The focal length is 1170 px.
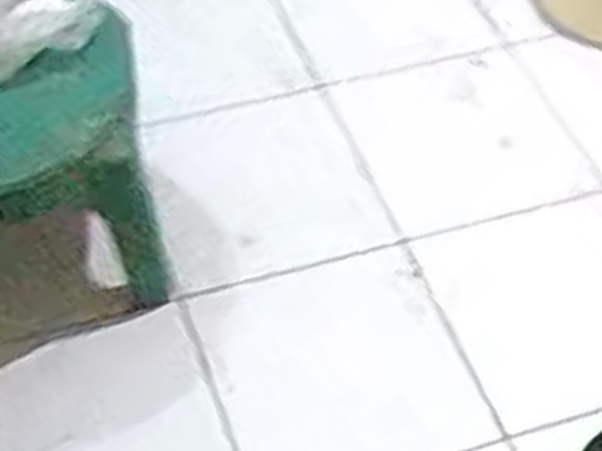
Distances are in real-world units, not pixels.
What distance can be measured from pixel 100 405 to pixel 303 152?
480 mm

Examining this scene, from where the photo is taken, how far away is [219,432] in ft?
4.330

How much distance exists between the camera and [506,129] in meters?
1.665

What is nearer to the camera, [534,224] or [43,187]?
[43,187]

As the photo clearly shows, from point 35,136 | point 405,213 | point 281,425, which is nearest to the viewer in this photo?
point 35,136

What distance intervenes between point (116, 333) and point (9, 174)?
217 millimetres

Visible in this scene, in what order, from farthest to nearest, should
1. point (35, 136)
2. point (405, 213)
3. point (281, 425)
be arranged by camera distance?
point (405, 213)
point (281, 425)
point (35, 136)

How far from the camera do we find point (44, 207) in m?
1.279

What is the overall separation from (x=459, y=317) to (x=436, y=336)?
45 mm

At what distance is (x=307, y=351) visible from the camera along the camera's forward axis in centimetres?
136.1

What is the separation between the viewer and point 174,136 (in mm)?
1438

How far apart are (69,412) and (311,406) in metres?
0.279

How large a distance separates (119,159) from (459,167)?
0.543 m

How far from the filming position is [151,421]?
4.287 ft

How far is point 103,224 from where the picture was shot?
1.374m

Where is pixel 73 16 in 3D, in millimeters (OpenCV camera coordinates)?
(-240, -221, 1225)

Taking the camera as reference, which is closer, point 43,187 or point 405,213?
point 43,187

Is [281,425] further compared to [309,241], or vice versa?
[309,241]

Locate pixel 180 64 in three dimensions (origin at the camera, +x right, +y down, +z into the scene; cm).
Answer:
(-15.0, -20.0, 144.8)

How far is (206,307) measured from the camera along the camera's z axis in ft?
4.358

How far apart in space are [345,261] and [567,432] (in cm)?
31.7

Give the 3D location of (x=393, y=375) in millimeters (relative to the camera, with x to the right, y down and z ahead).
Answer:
(110, 179, 1389)

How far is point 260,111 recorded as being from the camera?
153.0 centimetres
